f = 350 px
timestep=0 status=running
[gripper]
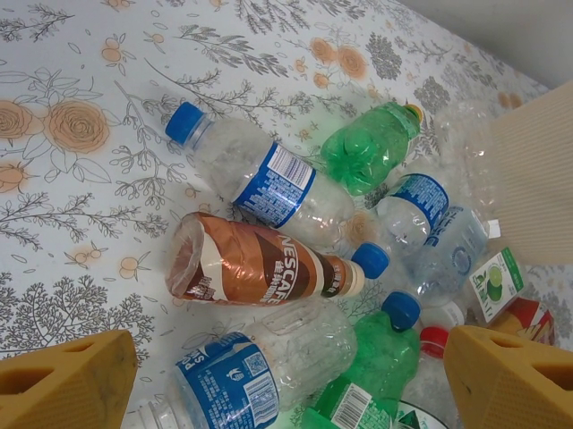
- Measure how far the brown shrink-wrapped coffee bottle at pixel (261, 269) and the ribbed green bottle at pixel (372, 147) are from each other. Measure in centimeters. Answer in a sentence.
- The distance separating the brown shrink-wrapped coffee bottle at pixel (261, 269) and the ribbed green bottle at pixel (372, 147) is roughly 14.4 centimetres.
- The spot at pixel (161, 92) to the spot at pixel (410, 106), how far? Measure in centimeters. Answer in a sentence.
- In the real scene, the spot at pixel (161, 92) and the spot at pixel (410, 106) are separated by 26.4 centimetres, point to point.
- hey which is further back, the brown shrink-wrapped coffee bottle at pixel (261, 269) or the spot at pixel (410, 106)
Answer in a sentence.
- Between the spot at pixel (410, 106) and the brown shrink-wrapped coffee bottle at pixel (261, 269), the one that lies farther from the camera is the spot at pixel (410, 106).
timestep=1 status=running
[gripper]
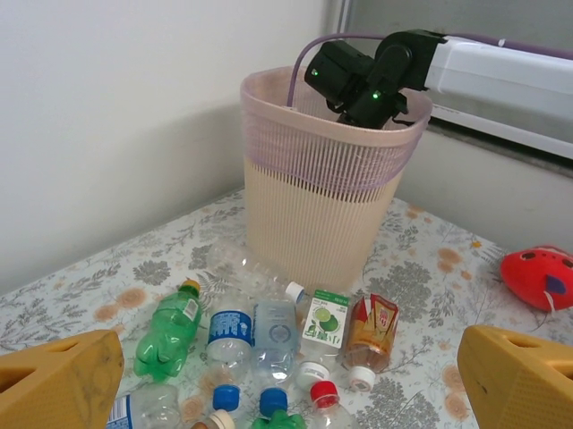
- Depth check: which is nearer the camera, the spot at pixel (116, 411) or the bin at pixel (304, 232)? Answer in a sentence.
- Of the two, the spot at pixel (116, 411) and the bin at pixel (304, 232), the one nearest the camera is the spot at pixel (116, 411).
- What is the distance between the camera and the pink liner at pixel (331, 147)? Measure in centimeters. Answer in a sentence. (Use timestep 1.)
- In camera coordinates, the pink liner at pixel (331, 147) has a depth of 41.3 centimetres.
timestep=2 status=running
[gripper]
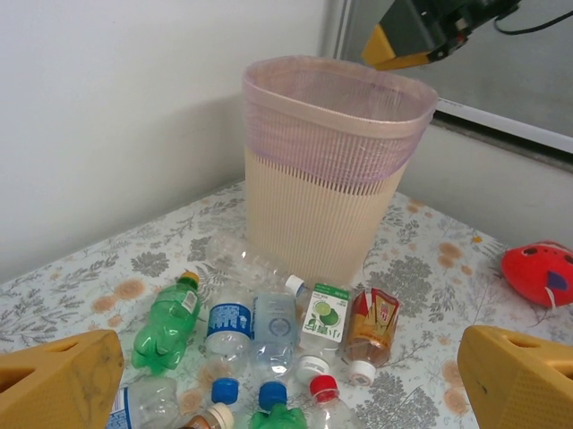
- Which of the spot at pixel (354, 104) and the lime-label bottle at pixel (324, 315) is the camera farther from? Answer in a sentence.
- Out of the spot at pixel (354, 104) and the lime-label bottle at pixel (324, 315), the one further from the camera is the spot at pixel (354, 104).
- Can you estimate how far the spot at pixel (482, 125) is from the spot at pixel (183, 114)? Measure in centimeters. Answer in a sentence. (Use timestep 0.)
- distance from the spot at pixel (183, 114) to the spot at pixel (482, 125) is roughly 33.2 centimetres
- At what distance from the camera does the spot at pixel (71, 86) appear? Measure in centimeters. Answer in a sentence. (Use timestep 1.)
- In camera coordinates, the spot at pixel (71, 86) has a depth of 50.2 centimetres.
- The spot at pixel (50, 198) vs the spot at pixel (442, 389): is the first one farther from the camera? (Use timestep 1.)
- Yes.
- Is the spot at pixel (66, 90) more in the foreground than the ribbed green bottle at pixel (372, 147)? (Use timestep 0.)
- Yes.
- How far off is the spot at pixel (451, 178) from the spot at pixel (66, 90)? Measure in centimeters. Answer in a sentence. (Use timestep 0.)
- Measured point to point, the spot at pixel (66, 90) and the spot at pixel (451, 178) are 34.7 centimetres apart.
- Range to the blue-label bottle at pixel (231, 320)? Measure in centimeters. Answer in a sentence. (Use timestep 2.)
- The photo places the blue-label bottle at pixel (231, 320) at a depth of 44.1 centimetres.
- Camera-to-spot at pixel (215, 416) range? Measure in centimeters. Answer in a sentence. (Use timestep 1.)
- The estimated depth of the spot at pixel (215, 416) from the camera is 38.0 centimetres.
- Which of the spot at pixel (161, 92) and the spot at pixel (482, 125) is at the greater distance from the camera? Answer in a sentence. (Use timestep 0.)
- Between the spot at pixel (161, 92) and the spot at pixel (482, 125), the one lying at greater depth is the spot at pixel (482, 125).
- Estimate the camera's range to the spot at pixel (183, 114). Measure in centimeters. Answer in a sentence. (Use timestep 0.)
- Seen from the camera, the spot at pixel (183, 114) lies at a depth of 25.4 centimetres.
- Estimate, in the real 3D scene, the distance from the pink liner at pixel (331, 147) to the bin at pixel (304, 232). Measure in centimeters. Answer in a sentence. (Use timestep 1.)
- distance from the pink liner at pixel (331, 147) to the bin at pixel (304, 232) is roughly 14.2 centimetres
